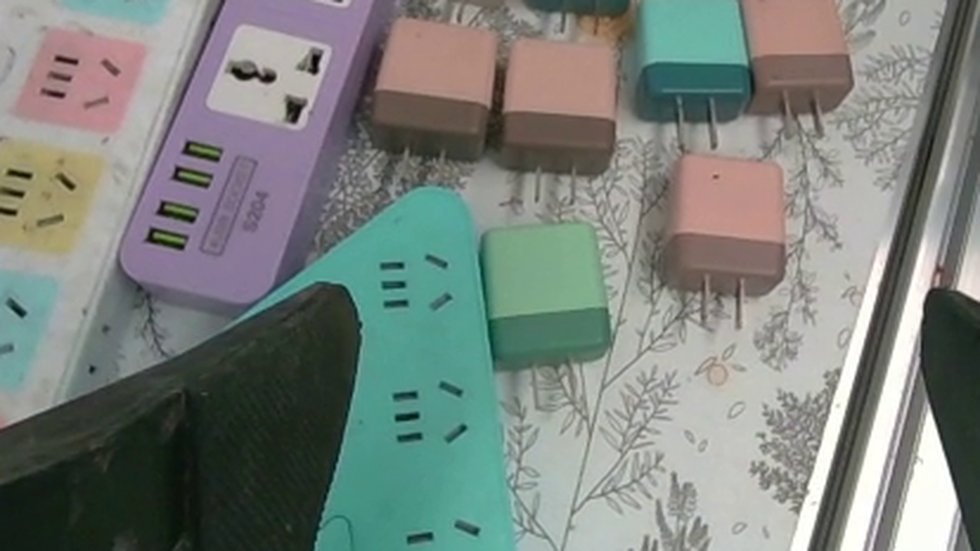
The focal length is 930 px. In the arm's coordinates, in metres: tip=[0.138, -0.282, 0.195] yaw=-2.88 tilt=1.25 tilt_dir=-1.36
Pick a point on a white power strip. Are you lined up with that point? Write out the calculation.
White power strip: at (39, 109)
Going straight down, the gripper lands at: (559, 441)
Offset right in the image: about -0.176 m
Offset up in the image: about 0.097 m
Image right, in the arm's axes = (cos(yaw), sin(yaw)) = (cos(-2.88), sin(-2.88)) = (-0.966, -0.259)
Image up, in the arm's axes = (-sin(yaw), cos(yaw)) = (0.259, -0.966)
Move = offset right * image right + offset up * image up = -0.176 * (-0.966, -0.259) + 0.097 * (0.259, -0.966) = (0.195, -0.048) m
Goal = tip + move = (0.138, -0.282) + (0.195, -0.048) = (0.333, -0.330) m
Length of the move = sqrt(0.195^2 + (-0.048)^2) = 0.201 m
Lined up (within 0.02 m)? 0.201 >= 0.02, so no
